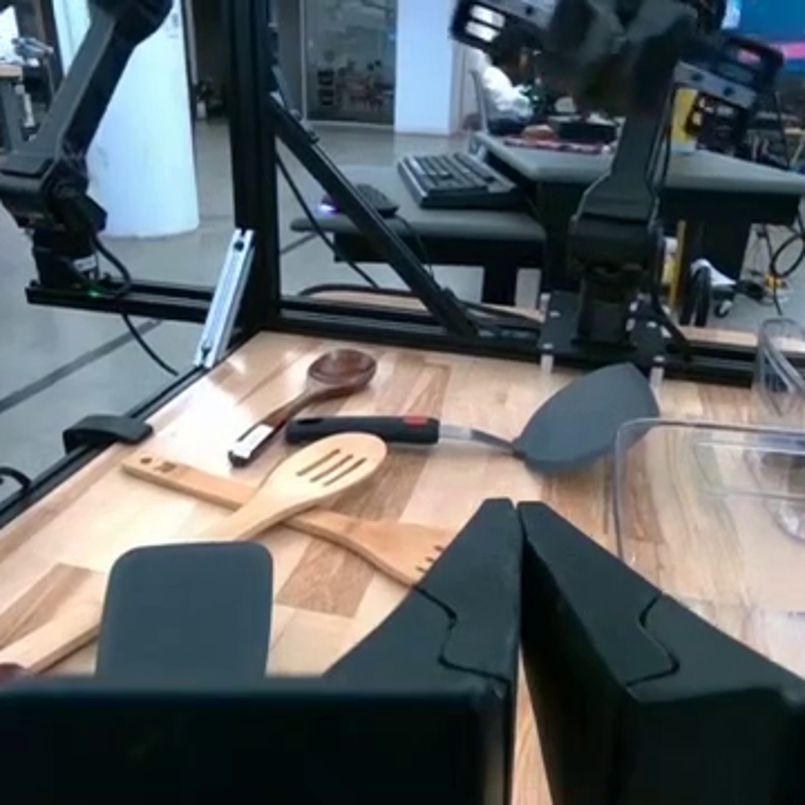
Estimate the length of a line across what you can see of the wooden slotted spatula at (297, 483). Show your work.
Physical span ≈ 12.5 cm
Endpoints: (220, 522), (382, 441)
Span in the image = √((382 - 220)² + (522 - 441)²) = 181 px
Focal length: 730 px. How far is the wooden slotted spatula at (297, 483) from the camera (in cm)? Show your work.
Depth = focal length · physical span / span in the image = 730 · 12.5 / 181 = 50.4 cm
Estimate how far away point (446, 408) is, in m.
0.632
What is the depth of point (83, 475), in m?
0.501
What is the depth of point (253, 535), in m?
0.451
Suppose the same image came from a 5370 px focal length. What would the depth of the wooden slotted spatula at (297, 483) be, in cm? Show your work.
Depth = focal length · physical span / span in the image = 5370 · 12.5 / 181 = 370.9 cm
